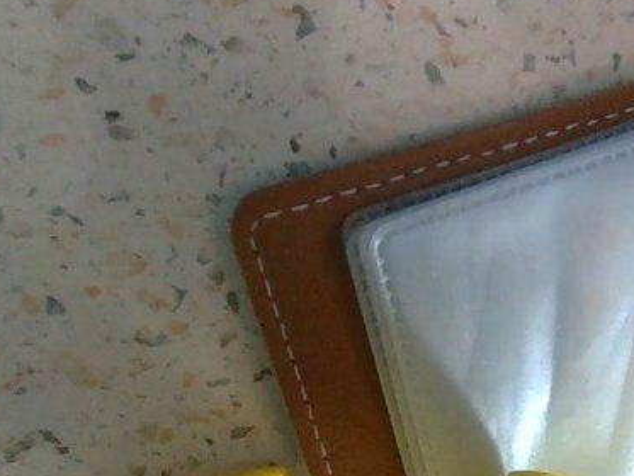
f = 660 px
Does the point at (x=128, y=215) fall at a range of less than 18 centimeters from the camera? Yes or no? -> Yes.
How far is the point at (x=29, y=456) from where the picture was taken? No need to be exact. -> 9 centimeters.
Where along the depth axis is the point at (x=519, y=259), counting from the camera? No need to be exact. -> 8 centimeters.
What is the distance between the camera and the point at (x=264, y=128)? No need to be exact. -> 8 centimeters.
